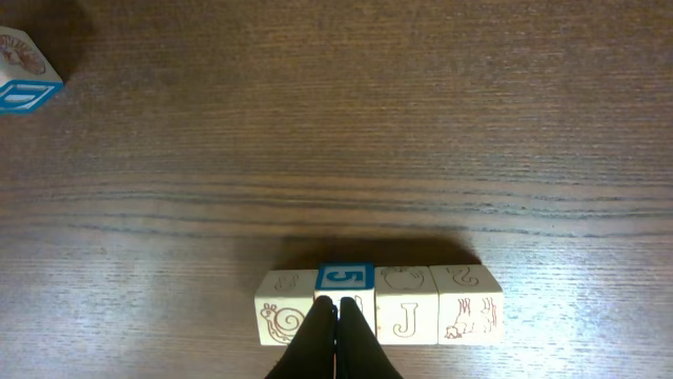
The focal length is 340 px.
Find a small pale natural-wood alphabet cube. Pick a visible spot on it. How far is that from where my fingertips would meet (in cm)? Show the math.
Where the fingertips would meet: pixel (332, 314), depth ≈ 9.5 cm
Small pale natural-wood alphabet cube: pixel (470, 291), depth ≈ 16.2 cm
Forward = object depth - fingertip depth = 16.2 - 9.5 = 6.7 cm
Right of the fingertips ≈ 6.6 cm
Down from the fingertips ≈ 1.4 cm
Distance = √(forward² + right² + down²) = √(6.7² + 6.6² + 1.4²) = 9.5 cm
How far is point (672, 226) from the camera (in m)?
0.176
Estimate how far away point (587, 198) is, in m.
0.176
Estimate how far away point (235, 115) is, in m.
0.181
